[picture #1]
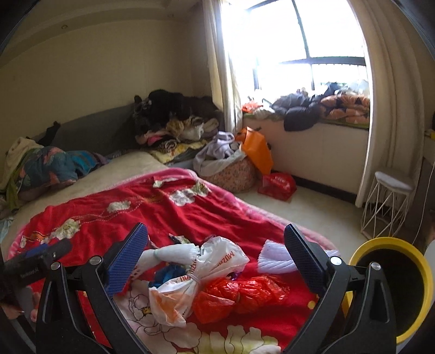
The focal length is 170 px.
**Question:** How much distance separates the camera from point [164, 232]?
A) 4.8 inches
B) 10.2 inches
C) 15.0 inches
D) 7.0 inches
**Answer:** C

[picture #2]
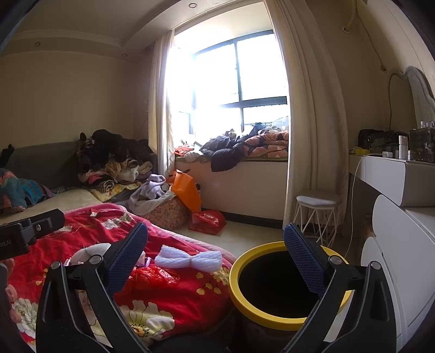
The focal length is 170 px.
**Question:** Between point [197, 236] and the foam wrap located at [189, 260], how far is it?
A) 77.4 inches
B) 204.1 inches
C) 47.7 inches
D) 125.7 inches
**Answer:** C

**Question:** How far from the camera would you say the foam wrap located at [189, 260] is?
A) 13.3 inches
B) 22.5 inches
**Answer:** A

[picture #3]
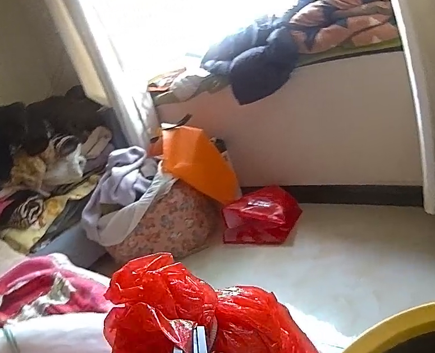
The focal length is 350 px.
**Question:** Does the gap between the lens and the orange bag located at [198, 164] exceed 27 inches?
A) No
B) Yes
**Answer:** B

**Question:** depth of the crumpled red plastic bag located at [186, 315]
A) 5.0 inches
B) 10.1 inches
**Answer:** A

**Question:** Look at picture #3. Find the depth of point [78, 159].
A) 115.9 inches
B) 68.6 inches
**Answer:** B

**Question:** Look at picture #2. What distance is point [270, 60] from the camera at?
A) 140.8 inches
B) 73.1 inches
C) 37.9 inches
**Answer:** B

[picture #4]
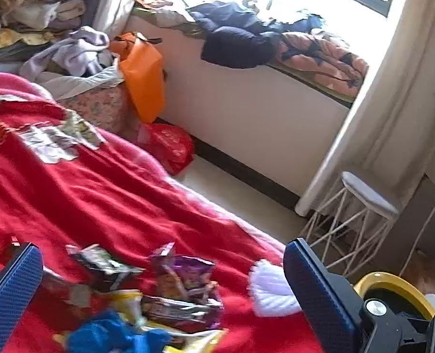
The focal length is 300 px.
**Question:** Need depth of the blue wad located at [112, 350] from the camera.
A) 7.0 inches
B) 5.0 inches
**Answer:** A

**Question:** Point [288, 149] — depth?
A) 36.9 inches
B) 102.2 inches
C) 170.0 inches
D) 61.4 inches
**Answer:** D

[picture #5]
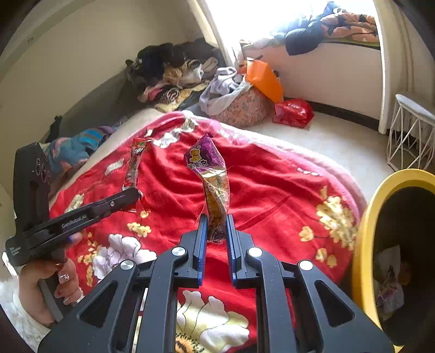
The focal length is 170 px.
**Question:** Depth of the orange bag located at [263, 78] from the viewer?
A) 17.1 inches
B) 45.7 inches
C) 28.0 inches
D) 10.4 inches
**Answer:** B

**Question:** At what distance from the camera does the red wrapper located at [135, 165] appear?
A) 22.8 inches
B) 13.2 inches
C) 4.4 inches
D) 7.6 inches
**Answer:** D

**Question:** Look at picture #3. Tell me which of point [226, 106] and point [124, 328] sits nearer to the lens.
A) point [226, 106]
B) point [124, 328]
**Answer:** B

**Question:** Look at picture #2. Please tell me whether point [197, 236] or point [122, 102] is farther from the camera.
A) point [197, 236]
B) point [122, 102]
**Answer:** B

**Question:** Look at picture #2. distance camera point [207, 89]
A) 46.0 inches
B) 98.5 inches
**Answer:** B

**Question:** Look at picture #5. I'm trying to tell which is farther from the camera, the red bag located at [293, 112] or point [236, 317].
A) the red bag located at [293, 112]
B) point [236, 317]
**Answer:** A

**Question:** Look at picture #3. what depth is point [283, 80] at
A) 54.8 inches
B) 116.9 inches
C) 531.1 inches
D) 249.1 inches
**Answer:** A

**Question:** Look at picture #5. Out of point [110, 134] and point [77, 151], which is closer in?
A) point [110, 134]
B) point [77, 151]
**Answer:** B

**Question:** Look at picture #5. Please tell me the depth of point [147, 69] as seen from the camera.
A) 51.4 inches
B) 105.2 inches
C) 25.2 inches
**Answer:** A

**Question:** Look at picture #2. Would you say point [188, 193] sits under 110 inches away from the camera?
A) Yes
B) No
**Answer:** A

